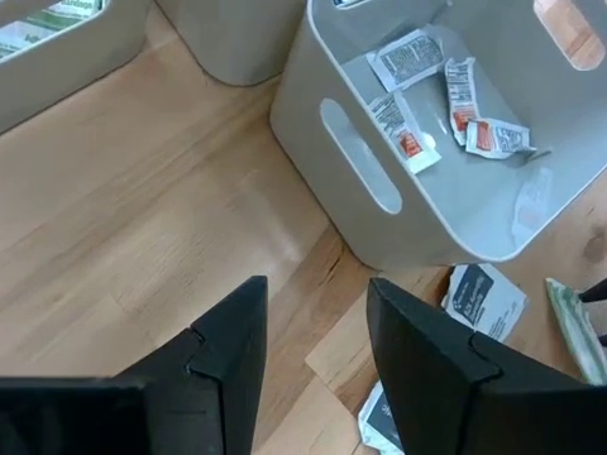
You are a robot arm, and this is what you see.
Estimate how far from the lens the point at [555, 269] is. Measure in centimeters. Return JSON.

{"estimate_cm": 29.5}

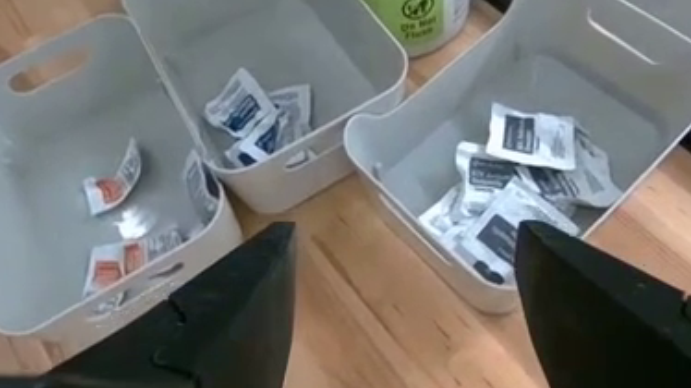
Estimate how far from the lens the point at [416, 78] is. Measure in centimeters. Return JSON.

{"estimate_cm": 44.9}

